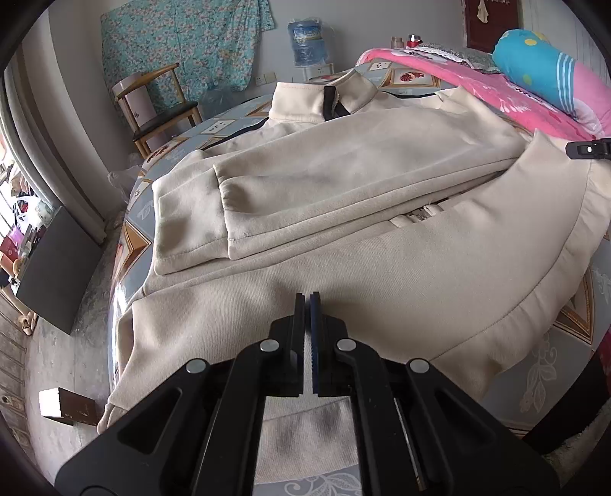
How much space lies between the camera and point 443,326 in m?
0.10

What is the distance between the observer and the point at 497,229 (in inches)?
5.25

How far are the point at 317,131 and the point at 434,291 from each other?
21.1cm

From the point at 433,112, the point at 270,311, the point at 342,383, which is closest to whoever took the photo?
the point at 342,383

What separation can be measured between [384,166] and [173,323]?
8.24 inches

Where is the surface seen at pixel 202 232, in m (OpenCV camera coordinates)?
(-0.080, -0.009, 0.169)

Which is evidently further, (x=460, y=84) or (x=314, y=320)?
(x=460, y=84)

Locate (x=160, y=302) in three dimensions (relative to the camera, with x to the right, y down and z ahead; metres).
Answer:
(-0.102, 0.041, 0.138)

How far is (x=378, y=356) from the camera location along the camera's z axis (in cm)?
7.1

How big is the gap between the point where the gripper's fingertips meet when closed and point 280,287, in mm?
19

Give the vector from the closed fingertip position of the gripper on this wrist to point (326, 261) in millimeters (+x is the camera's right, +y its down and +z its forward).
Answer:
(13, -24, 14)

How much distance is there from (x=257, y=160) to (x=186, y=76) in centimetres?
181.4

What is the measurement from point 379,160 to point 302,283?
0.14 m

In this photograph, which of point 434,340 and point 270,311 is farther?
point 270,311

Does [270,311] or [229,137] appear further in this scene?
[229,137]

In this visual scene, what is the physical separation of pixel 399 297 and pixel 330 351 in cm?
5.9

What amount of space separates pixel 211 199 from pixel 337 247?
0.394 ft

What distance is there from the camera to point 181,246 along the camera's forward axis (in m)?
0.16

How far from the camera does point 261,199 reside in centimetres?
19.1

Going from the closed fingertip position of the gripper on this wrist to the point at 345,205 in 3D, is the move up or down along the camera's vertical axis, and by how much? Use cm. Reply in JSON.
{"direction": "up", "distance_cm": 6.1}

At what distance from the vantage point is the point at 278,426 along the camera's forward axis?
87mm

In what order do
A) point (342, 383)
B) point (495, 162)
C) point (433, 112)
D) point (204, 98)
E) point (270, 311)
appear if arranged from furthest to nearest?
point (204, 98) → point (433, 112) → point (495, 162) → point (270, 311) → point (342, 383)

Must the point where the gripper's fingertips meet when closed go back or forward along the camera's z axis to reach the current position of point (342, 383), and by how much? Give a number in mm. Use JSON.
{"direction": "back", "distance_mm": 64}

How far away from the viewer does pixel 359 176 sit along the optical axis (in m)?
0.19

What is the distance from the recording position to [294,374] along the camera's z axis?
0.228 feet

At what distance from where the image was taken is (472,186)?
0.16 metres

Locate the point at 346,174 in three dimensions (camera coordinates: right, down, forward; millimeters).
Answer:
(36, -62, 199)
